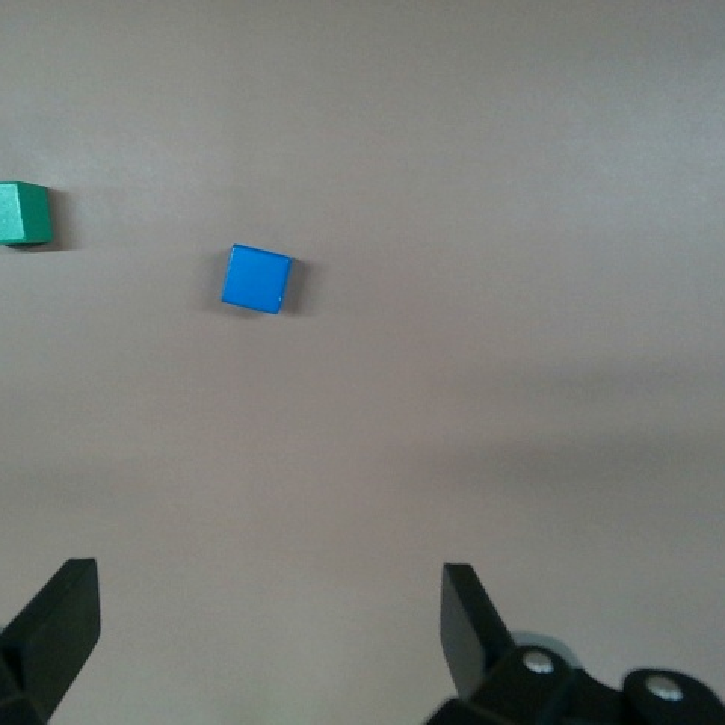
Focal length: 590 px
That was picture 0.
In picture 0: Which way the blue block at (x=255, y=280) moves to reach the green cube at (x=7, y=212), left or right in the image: left.
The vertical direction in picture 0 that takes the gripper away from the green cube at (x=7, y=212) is down.
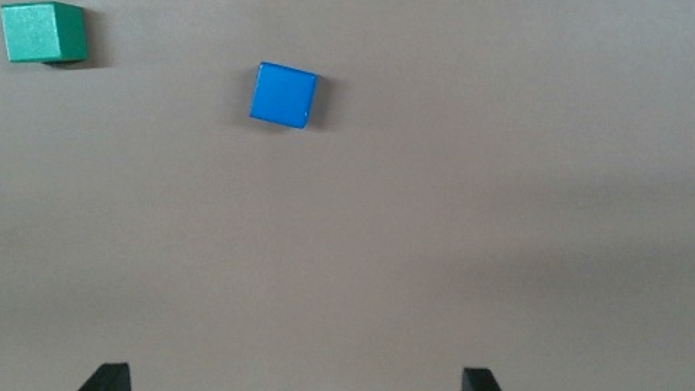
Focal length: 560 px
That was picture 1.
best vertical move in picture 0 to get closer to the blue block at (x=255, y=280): up
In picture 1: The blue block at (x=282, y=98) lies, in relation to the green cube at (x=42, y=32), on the right side of it in the image.
